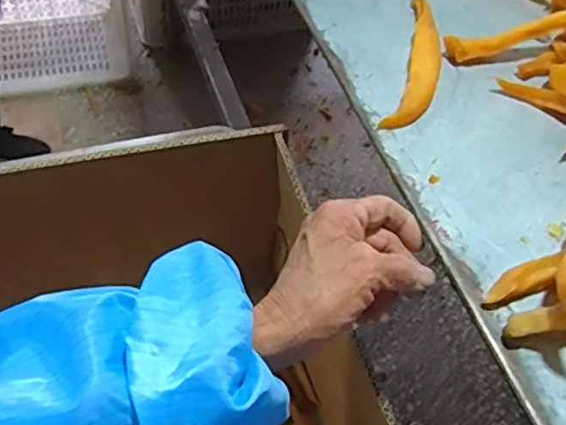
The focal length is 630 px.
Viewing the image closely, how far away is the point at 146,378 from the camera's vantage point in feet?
1.01

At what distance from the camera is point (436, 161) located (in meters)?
0.44

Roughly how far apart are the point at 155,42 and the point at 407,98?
1280 millimetres

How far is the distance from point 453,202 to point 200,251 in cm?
17.5

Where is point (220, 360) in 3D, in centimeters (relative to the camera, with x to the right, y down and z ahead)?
(-3.1, 7.3, 30.6)

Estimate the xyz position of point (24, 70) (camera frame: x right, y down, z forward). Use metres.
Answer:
(-0.640, -0.350, 1.567)

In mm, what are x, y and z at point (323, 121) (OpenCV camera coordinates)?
(97, -220, 1537)

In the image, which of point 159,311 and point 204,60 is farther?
point 204,60

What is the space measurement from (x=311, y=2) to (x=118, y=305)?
340 mm

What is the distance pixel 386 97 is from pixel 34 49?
138.0cm

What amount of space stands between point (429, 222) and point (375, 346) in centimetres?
81.6

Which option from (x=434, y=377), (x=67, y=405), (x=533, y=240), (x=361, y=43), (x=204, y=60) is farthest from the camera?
(x=204, y=60)

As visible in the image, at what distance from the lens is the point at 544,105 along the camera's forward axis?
1.602 feet

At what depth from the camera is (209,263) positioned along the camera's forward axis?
347 mm

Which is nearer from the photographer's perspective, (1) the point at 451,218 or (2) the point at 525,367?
(2) the point at 525,367

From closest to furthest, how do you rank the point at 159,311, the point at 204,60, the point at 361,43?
the point at 159,311
the point at 361,43
the point at 204,60

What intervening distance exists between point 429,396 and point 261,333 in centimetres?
86.5

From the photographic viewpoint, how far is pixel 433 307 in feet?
4.03

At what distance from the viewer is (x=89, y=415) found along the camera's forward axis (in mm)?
300

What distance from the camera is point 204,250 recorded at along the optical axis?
0.36 m

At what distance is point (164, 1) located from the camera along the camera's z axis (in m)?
1.56

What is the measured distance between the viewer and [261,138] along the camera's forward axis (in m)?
0.60

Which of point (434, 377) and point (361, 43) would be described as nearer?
point (361, 43)
